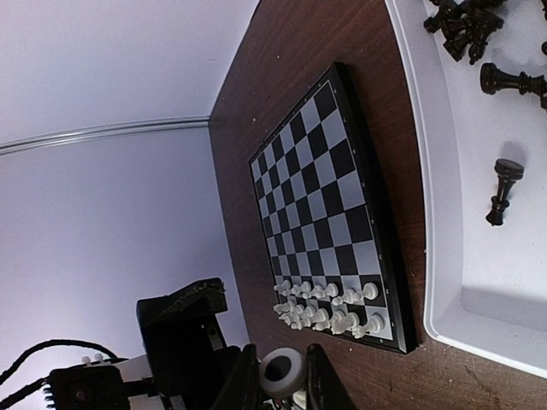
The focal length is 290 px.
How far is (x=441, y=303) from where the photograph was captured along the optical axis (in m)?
0.166

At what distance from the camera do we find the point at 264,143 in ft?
1.415

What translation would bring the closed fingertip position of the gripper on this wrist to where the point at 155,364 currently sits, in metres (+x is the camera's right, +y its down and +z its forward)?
(-0.083, 0.054, 0.070)

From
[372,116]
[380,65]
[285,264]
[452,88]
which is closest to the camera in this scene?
[452,88]

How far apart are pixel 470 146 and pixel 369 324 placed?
0.175m

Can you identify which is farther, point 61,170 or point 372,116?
point 61,170

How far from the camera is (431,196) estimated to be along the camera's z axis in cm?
15.8

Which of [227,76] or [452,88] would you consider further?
[227,76]

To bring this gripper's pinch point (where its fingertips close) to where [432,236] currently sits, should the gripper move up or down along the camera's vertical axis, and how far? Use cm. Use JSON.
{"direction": "up", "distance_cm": 3.4}

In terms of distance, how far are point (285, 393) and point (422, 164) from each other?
0.471ft

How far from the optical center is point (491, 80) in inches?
4.86

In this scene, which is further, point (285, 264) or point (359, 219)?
point (285, 264)

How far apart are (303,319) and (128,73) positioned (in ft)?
2.014

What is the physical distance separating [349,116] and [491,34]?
147 mm

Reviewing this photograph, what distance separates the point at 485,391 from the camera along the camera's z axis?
151 millimetres

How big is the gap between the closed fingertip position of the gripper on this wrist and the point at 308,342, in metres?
0.375

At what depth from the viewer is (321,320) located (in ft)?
1.055

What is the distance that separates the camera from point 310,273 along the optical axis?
0.354 metres

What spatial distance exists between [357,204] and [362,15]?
180mm

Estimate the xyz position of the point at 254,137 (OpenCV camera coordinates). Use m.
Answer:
(-0.043, -0.117, 0.515)

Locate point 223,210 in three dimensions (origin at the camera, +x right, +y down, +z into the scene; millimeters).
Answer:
(-152, 22, 805)

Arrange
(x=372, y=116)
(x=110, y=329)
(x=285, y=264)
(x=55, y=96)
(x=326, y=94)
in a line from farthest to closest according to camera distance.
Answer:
(x=110, y=329)
(x=55, y=96)
(x=285, y=264)
(x=326, y=94)
(x=372, y=116)

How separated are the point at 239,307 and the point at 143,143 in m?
0.569

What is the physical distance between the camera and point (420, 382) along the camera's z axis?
21.5 centimetres

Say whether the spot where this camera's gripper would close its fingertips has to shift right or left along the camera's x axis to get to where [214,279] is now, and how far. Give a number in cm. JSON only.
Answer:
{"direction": "left", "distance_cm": 3.6}

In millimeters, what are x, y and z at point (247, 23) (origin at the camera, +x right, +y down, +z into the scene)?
(-59, -351, 492)

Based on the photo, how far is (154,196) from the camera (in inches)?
31.08
